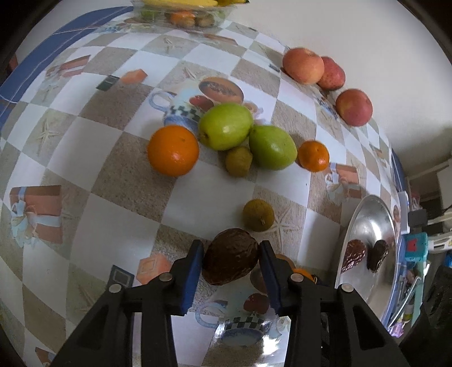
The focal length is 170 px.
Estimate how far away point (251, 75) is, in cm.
18.9
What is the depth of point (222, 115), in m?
0.123
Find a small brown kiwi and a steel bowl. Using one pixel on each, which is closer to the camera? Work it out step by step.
Small brown kiwi: at (258, 212), depth ≈ 13.0 cm
Steel bowl: at (371, 224), depth ≈ 21.8 cm
Compare the depths: 13.0 < 21.8
Closer: small brown kiwi
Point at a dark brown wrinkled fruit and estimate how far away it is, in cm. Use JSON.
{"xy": [231, 256], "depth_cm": 10.7}
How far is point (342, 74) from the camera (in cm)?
22.2
